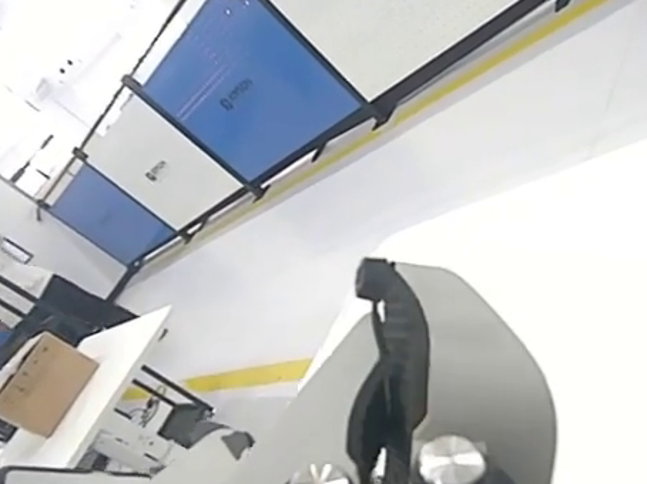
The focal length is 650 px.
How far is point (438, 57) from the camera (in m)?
2.89
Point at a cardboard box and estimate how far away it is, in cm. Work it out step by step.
Position in the image: (43, 379)
Opposite edges: (12, 424), (68, 343)
Size in the image = sqrt((68 - 12)^2 + (424 - 343)^2) = 98 px
Actual size: about 24.4 cm
Depth = focal length * actual size / size in the image = 650 * 24.4 / 98 = 161.8 cm
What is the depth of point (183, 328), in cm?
363.8
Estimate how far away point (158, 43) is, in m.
3.46
